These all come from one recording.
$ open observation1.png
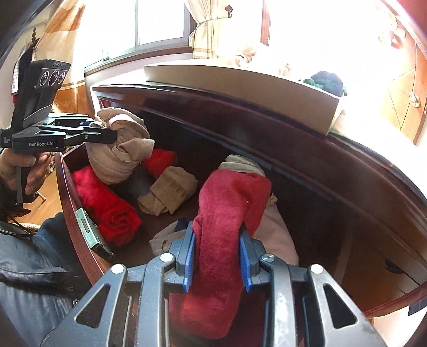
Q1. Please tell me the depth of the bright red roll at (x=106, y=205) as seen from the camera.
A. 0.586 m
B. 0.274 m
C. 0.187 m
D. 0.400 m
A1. C. 0.187 m

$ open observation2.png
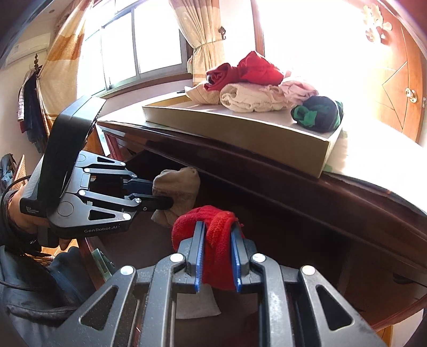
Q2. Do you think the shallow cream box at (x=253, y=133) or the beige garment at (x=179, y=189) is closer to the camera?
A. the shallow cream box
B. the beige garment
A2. A. the shallow cream box

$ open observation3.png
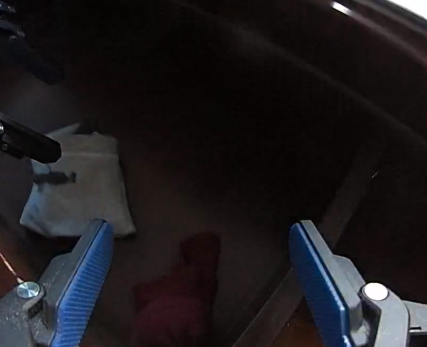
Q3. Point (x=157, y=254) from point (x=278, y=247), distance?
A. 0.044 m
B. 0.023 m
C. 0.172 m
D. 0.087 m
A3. D. 0.087 m

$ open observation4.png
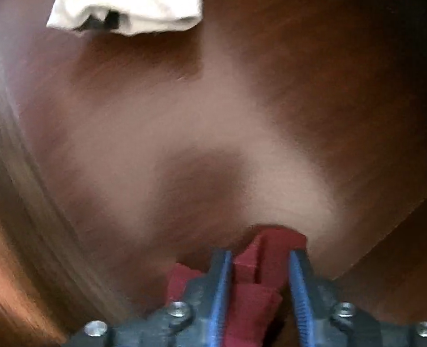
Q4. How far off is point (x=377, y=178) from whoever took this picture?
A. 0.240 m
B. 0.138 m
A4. B. 0.138 m

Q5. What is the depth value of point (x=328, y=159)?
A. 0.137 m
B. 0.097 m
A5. A. 0.137 m

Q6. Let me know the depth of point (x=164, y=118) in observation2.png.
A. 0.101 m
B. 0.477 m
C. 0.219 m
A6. C. 0.219 m

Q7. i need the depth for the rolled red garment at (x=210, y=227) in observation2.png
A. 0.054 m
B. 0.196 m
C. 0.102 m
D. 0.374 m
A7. C. 0.102 m

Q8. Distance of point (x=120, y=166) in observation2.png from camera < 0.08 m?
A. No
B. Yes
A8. A. No

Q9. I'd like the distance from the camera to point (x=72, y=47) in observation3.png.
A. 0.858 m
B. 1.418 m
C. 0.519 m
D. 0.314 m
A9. D. 0.314 m

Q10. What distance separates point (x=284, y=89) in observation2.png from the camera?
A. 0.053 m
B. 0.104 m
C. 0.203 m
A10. C. 0.203 m

